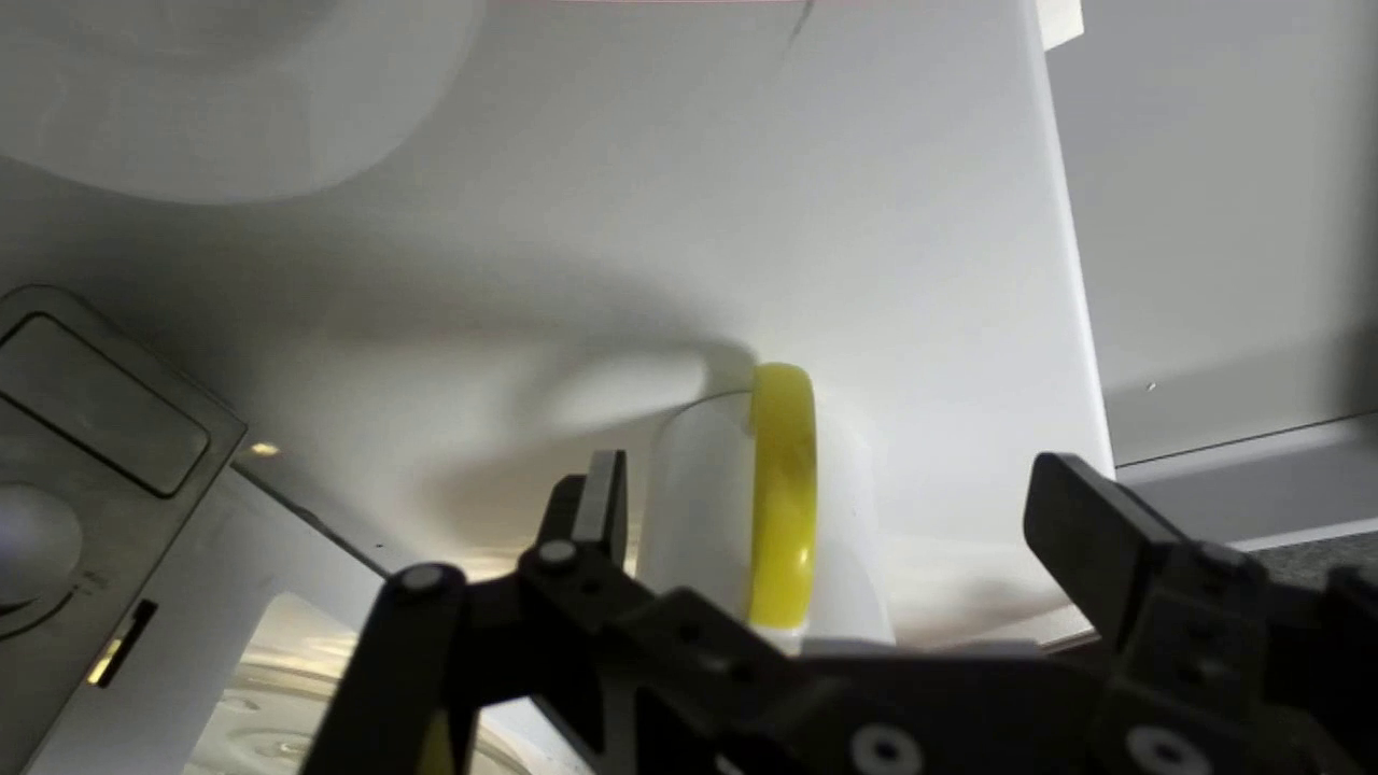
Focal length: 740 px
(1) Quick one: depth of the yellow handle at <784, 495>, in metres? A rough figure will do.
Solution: I'd estimate 0.18 m.
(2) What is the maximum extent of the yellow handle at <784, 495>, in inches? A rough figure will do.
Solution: It comes to about 3 in.
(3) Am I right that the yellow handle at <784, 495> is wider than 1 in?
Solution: No.
